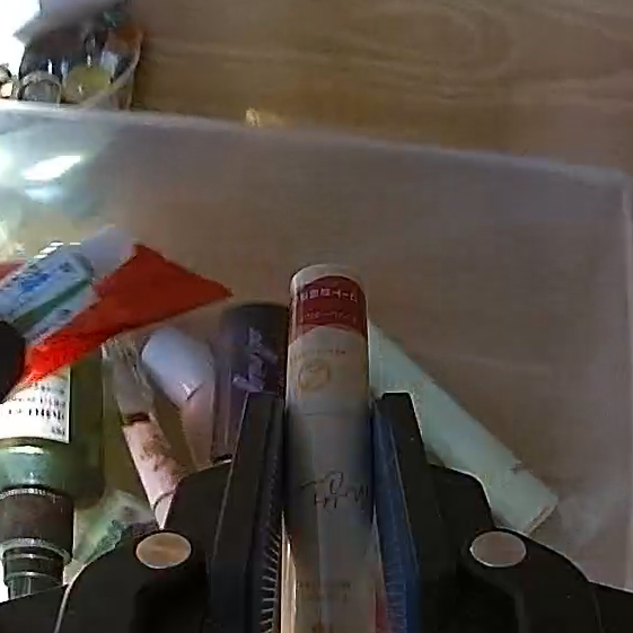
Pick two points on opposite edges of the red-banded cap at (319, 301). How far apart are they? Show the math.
Physical span ≈ 1.4 cm
Edges: (290, 302), (365, 300)
Span in pixels = √((365 - 290)² + (302 - 300)²) = 75 px
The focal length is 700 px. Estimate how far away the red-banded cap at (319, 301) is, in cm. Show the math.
Depth = focal length × physical span / span in pixels = 700 × 1.4 / 75 = 13.1 cm
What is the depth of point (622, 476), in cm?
12.1
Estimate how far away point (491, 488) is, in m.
0.18
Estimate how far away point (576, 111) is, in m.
0.29
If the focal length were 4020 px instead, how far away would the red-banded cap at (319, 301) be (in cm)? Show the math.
Depth = focal length × physical span / span in pixels = 4020 × 1.4 / 75 = 75.0 cm
